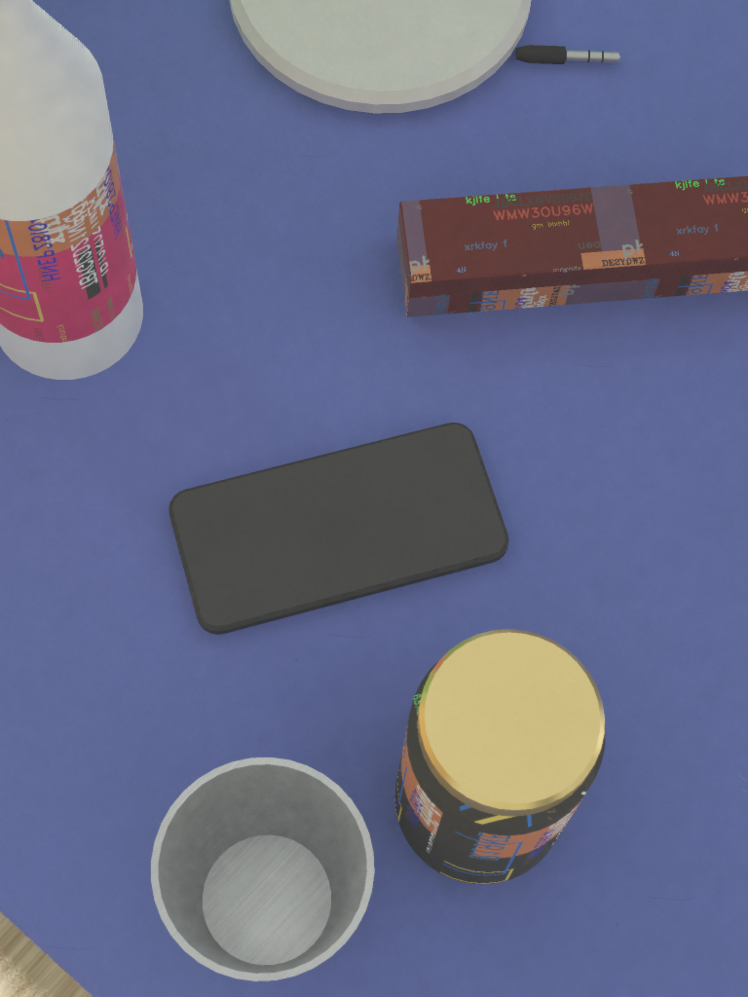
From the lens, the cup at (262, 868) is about 79 cm away.
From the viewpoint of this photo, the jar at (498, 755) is 67 cm away.
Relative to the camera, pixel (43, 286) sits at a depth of 80 cm.
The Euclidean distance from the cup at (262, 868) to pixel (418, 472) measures 20 cm.
